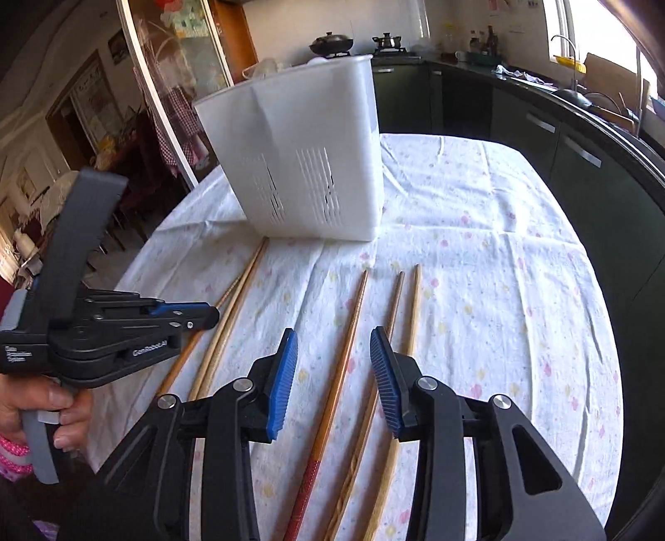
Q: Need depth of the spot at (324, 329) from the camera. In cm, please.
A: 18.4 centimetres
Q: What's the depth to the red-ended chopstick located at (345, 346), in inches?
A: 6.6 inches
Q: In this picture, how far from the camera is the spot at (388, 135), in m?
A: 0.397 metres
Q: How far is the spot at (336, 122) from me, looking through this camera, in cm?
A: 14.8 centimetres
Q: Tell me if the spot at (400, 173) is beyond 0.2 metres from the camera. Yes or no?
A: Yes
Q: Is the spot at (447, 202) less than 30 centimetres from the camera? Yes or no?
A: Yes
